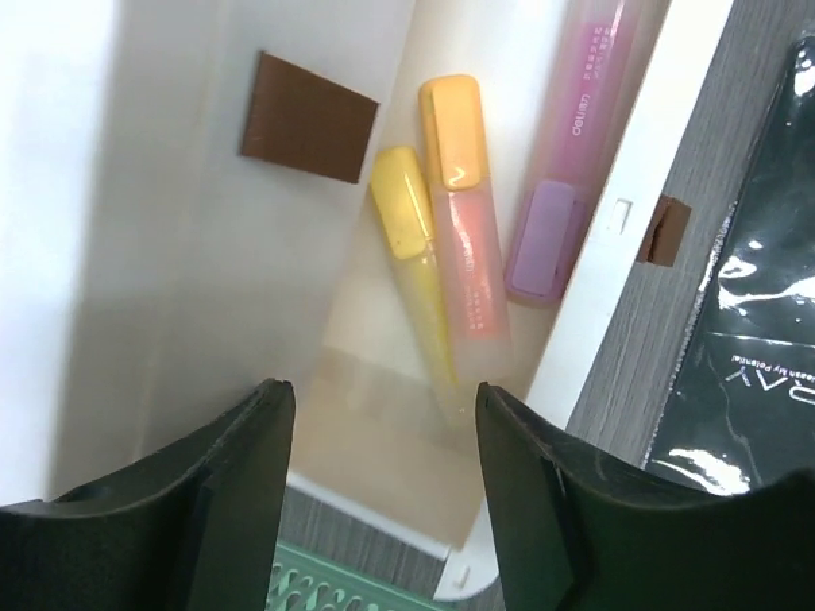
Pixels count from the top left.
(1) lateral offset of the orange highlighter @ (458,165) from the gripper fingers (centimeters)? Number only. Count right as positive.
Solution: +2.8
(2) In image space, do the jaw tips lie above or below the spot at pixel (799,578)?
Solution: above
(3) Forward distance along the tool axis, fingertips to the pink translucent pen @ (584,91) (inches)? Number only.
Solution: 4.0
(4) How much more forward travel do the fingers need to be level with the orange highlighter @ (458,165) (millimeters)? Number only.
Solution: 94
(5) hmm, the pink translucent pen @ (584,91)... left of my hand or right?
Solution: right
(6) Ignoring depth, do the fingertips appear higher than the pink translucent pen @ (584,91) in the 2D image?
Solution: no
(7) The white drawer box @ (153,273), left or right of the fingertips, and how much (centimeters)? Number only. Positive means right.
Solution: -4.0
